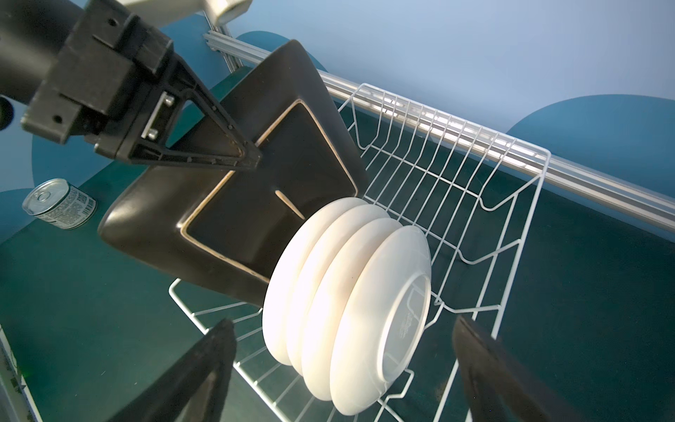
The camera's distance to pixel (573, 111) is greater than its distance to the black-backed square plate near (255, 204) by 15.4 cm.
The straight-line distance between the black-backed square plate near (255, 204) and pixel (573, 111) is 47.1 cm.
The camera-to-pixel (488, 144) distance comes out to 40.5 cm.
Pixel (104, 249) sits 45.2 cm from the camera.
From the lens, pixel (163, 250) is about 17.1 cm away.
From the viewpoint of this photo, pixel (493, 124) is 44.2 cm away.
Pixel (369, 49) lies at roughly 48.6 cm from the camera.
